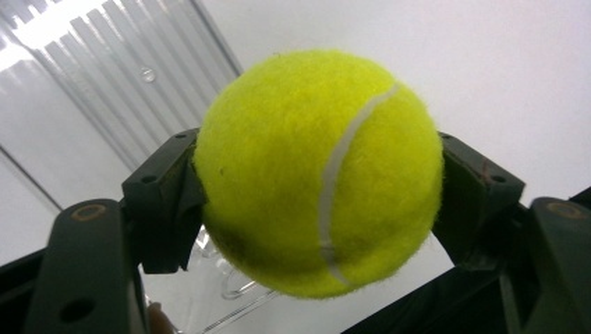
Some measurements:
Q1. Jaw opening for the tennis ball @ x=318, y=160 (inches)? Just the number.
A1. 2.6

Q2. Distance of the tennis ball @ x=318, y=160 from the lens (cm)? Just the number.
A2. 6.9

